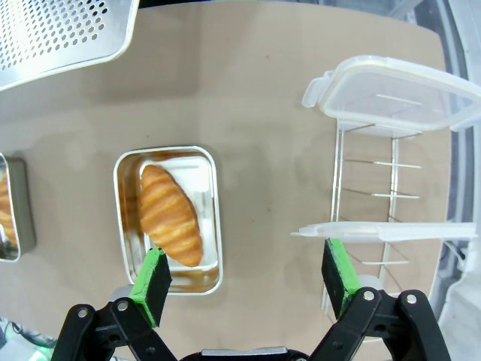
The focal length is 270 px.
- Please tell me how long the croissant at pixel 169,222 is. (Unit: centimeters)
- Along its longest axis, the croissant at pixel 169,222 measures 13 cm.
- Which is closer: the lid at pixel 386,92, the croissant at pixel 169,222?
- From the camera's viewpoint, the closer of the lid at pixel 386,92 and the croissant at pixel 169,222 is the lid.
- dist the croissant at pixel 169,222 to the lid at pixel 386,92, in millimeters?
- Going straight from the croissant at pixel 169,222 to the lid at pixel 386,92 covers 289 mm.
